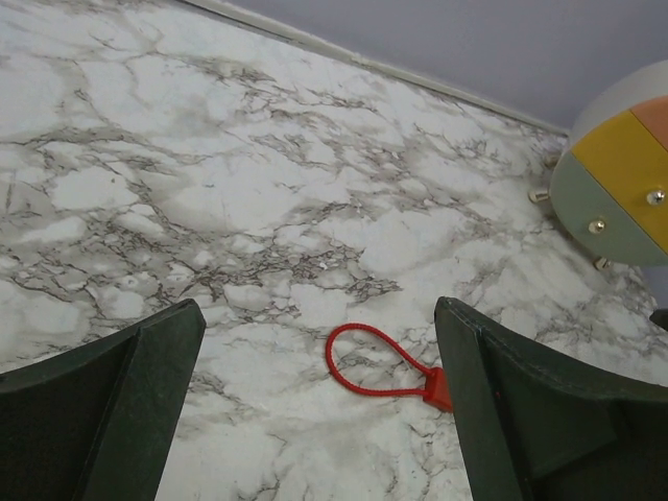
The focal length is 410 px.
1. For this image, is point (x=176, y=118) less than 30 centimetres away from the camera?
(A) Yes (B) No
(B) No
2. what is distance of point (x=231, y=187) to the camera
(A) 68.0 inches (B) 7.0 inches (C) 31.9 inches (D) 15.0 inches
(D) 15.0 inches
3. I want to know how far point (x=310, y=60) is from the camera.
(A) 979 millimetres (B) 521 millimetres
(B) 521 millimetres
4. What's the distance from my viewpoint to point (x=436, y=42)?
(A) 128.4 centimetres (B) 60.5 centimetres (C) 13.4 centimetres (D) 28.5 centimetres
(B) 60.5 centimetres
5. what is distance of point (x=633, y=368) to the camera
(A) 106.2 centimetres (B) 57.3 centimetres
(B) 57.3 centimetres
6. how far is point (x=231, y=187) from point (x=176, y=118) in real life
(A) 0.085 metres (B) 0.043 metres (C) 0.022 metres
(A) 0.085 metres
